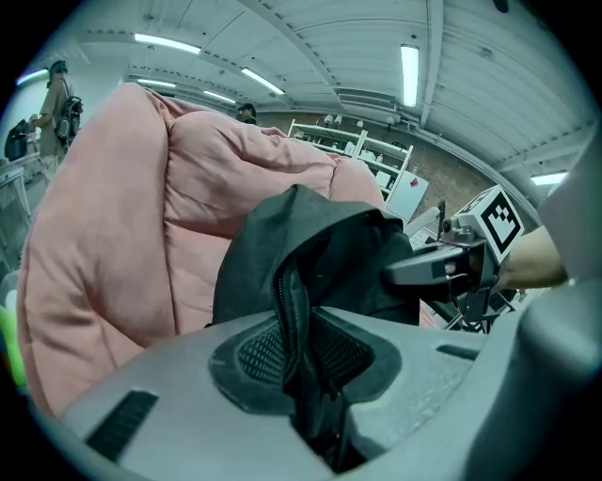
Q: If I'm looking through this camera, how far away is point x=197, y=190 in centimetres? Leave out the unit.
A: 17.9
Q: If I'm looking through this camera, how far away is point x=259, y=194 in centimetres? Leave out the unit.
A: 23.3
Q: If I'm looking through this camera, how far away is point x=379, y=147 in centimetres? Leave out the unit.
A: 240.9
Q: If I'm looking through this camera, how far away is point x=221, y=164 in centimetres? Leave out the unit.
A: 18.8
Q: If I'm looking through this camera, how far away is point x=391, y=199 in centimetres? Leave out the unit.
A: 250.4
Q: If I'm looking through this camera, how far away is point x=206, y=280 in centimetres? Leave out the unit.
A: 19.7
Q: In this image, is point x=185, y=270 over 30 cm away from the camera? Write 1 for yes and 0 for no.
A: 0
